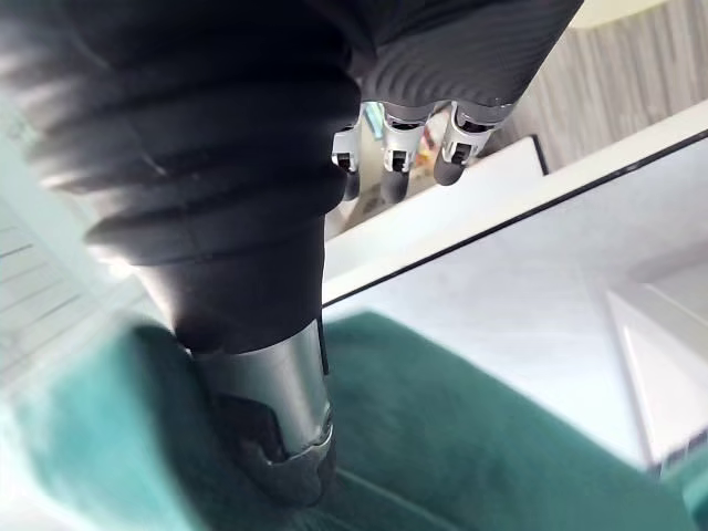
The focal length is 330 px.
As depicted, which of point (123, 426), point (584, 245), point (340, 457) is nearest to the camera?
point (123, 426)

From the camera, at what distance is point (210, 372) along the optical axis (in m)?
0.070

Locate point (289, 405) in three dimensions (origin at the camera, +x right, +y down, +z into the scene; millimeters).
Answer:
(-13, 29, 74)

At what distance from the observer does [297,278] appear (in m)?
0.064

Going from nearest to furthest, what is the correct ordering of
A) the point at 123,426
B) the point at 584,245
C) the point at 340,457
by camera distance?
the point at 123,426, the point at 340,457, the point at 584,245

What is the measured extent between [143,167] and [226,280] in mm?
22

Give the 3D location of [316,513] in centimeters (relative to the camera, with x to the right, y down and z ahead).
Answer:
(-0.8, 6.3, 8.8)

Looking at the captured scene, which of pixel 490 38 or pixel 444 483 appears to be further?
pixel 444 483

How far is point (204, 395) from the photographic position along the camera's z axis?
2.88 inches

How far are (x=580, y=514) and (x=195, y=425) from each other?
12.6cm

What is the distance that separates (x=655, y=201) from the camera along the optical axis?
0.360 m

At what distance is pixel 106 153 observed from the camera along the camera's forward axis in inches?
1.62

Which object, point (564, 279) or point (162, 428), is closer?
point (162, 428)

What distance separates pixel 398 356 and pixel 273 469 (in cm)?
5.4

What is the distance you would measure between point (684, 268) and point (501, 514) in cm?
42.9

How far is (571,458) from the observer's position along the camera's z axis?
0.118 meters

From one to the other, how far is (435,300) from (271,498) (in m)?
0.411

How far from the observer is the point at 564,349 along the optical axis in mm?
461

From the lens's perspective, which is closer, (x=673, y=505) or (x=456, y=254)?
(x=673, y=505)

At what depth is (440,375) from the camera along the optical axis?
0.370 feet

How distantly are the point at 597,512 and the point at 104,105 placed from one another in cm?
16.6

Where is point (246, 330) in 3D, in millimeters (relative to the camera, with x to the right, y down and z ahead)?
(-20, 11, 65)

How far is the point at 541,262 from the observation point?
41.4 cm
